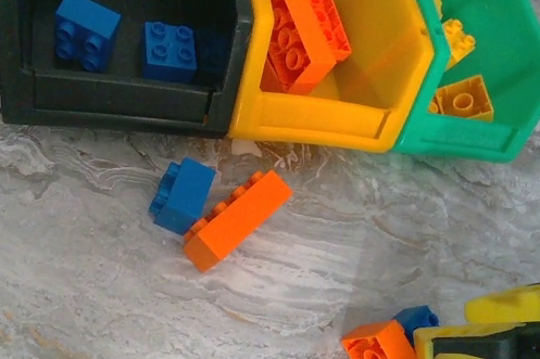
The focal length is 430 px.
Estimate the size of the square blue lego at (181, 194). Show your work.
Actual span ≈ 4.2 cm
Endpoints: (167, 229), (196, 161)
Apparent span = √((196 − 167)² + (229 − 161)²) = 74 px
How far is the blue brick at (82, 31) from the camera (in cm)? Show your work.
Actual span ≈ 3.3 cm
Endpoints: (56, 19), (112, 46)
Apparent span = √((112 − 56)² + (46 − 19)²) = 62 px
Depth = focal length × actual span ÷ apparent span = 430 × 3.3 ÷ 62 = 22.9 cm
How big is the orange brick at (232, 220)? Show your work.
Actual span ≈ 6.9 cm
Endpoints: (189, 257), (281, 180)
Apparent span = √((281 − 189)² + (257 − 180)²) = 120 px
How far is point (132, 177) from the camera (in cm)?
25.2
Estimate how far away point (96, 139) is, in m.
0.25
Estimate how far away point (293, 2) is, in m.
0.26
